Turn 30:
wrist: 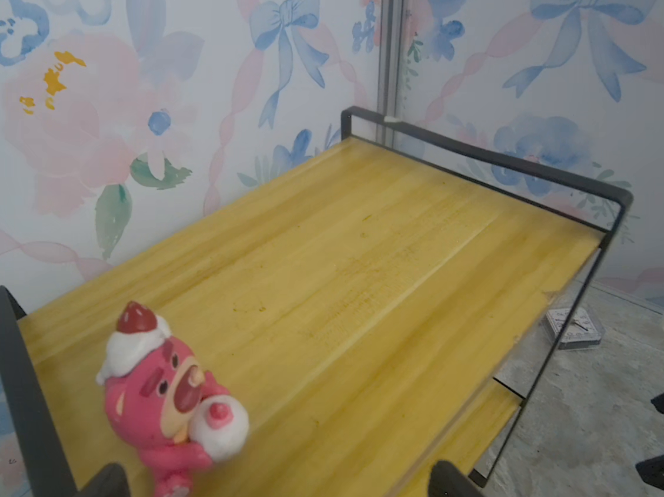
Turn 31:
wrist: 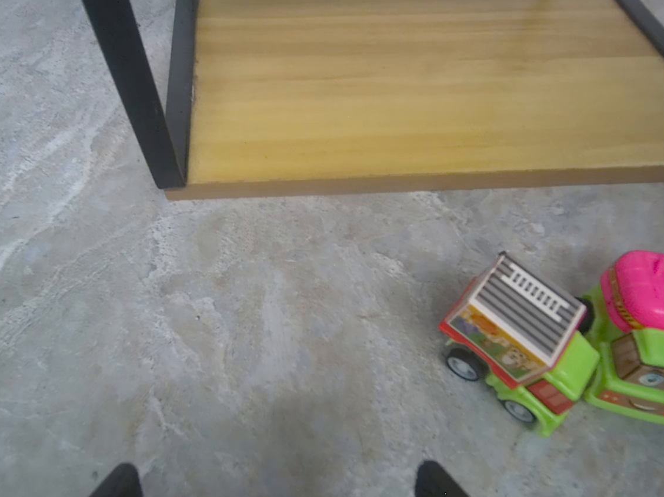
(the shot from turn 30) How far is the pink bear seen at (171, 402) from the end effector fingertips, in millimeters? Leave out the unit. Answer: 53
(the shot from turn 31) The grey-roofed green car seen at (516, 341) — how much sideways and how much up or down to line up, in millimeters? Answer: 74 to the right, 12 up
